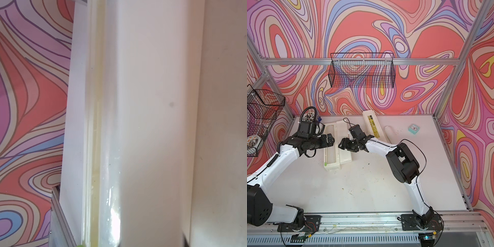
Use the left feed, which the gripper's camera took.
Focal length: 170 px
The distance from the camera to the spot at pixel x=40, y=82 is 50.2 cm.
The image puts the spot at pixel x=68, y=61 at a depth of 50.7 cm.
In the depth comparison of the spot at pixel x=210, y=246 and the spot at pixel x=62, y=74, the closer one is the spot at pixel x=210, y=246.
